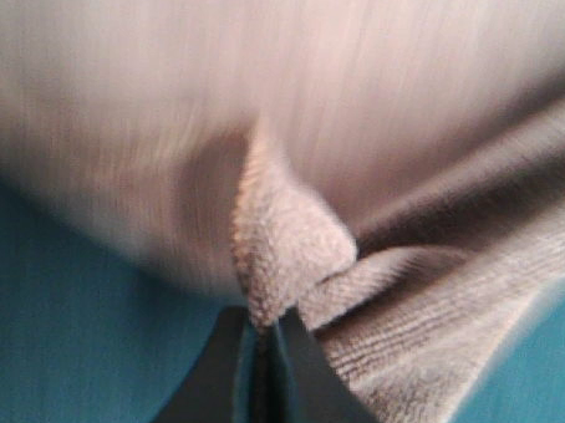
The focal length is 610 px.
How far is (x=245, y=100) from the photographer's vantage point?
17.6 cm

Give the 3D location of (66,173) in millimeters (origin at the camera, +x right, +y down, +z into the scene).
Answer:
(-54, -9, 151)

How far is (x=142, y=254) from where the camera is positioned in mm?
164

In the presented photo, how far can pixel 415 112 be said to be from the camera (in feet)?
0.686

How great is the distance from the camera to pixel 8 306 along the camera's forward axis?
0.482ft

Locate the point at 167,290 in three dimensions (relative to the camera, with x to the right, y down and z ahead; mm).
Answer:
(-32, 22, 168)

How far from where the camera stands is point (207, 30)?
6.57 inches

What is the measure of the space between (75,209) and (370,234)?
94 mm

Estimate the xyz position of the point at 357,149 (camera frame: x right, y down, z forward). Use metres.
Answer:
(0.024, -0.020, 0.198)

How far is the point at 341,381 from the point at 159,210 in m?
0.089

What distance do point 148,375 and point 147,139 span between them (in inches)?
2.50

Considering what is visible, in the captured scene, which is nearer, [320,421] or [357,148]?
[320,421]

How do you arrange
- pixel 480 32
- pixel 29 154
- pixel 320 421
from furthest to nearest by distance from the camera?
pixel 480 32 > pixel 29 154 > pixel 320 421

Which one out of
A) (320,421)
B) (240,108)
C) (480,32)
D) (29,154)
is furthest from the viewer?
(480,32)

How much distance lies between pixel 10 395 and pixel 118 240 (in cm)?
4.5

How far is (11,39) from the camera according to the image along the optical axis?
14.1 centimetres

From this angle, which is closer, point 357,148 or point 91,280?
point 91,280

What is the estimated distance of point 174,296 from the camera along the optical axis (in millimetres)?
169

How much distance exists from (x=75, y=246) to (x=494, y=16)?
16.8 centimetres

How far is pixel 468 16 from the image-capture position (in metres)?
0.219

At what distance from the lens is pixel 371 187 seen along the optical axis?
0.202 metres

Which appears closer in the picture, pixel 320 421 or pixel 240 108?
pixel 320 421

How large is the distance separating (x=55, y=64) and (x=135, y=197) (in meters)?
0.039
